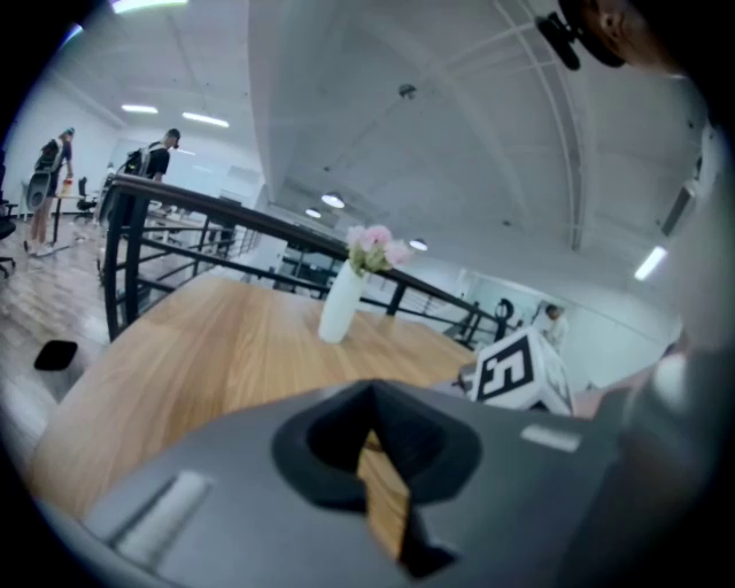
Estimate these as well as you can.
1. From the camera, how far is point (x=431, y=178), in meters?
Approximately 3.236 m.
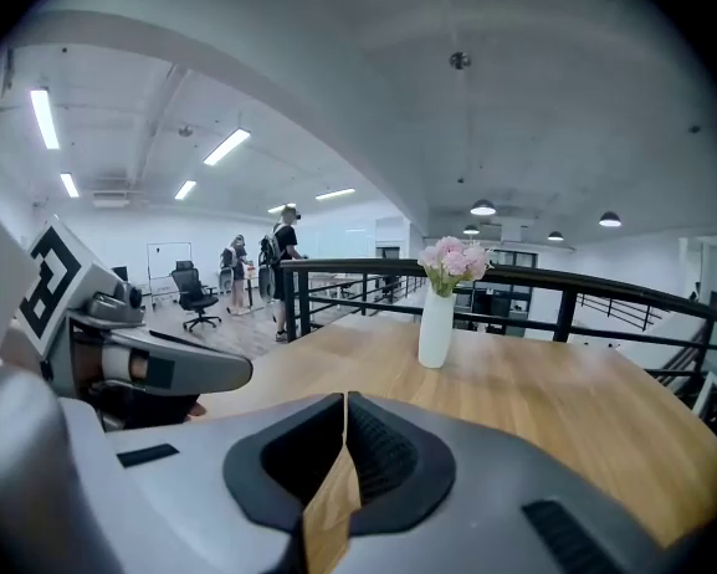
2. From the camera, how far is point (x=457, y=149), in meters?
Approximately 2.770 m.
